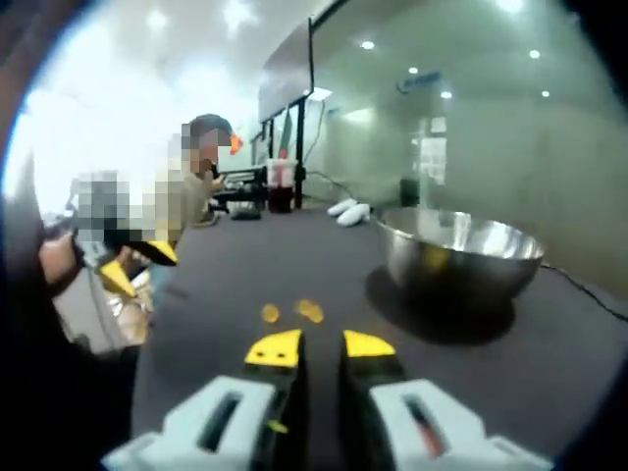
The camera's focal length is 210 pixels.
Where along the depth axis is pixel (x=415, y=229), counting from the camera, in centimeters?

25.6

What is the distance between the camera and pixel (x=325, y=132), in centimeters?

119.3

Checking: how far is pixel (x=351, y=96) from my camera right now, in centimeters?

90.0

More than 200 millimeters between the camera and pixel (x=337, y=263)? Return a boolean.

True

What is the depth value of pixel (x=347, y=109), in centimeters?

95.4

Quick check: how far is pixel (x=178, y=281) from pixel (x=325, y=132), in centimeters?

123.1

